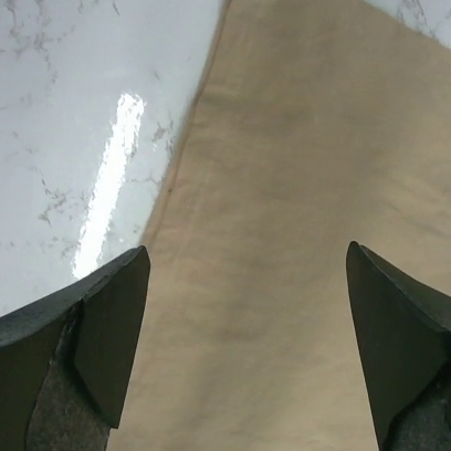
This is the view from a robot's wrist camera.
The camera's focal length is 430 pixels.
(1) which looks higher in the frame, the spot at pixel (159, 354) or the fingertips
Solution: the fingertips
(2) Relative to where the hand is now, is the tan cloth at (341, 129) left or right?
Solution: right
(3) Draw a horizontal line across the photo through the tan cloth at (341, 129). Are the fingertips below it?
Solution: yes
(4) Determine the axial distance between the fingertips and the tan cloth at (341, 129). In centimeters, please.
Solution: approx. 15.7 centimeters
